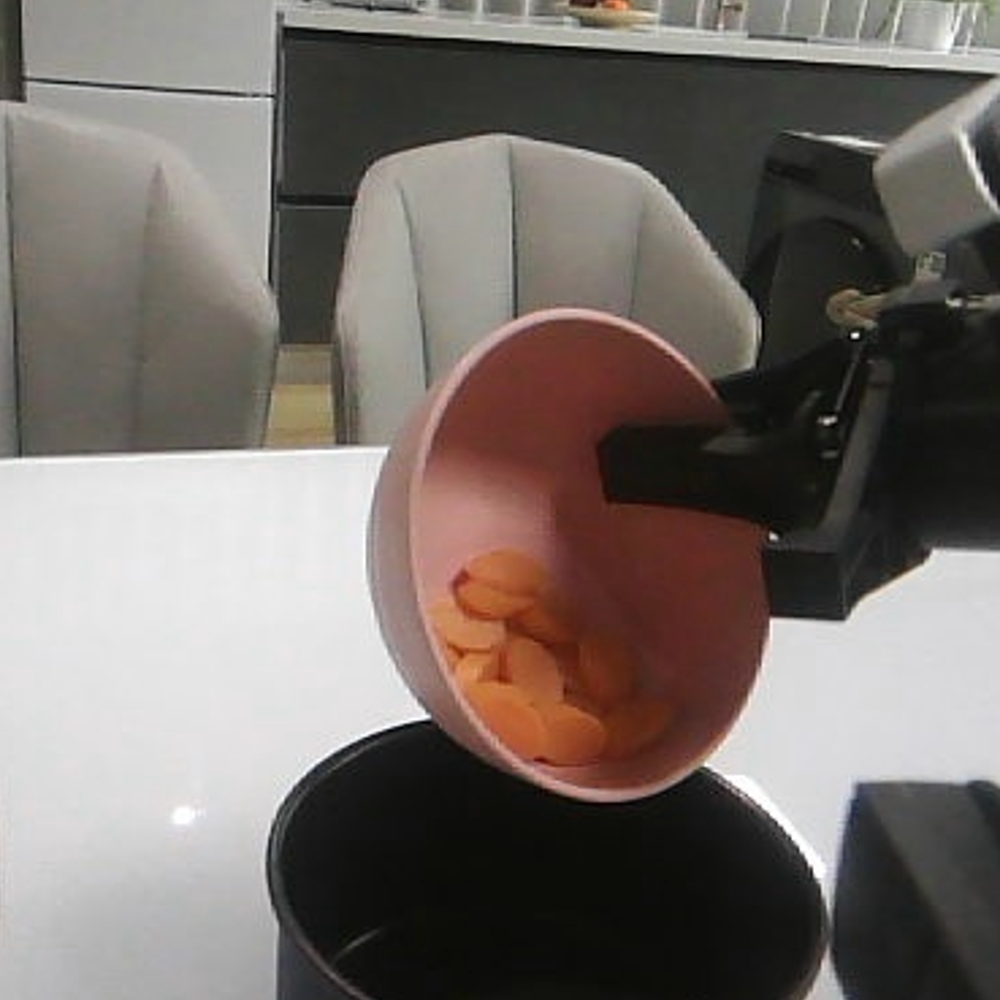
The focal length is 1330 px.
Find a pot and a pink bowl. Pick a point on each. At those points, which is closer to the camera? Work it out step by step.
Pot: at (524, 974), depth ≈ 47.7 cm
Pink bowl: at (489, 467), depth ≈ 40.1 cm
Compare the depths: 40.1 < 47.7
Closer: pink bowl
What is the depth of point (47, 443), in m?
1.38
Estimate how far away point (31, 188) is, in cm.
133.1
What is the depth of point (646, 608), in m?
0.41
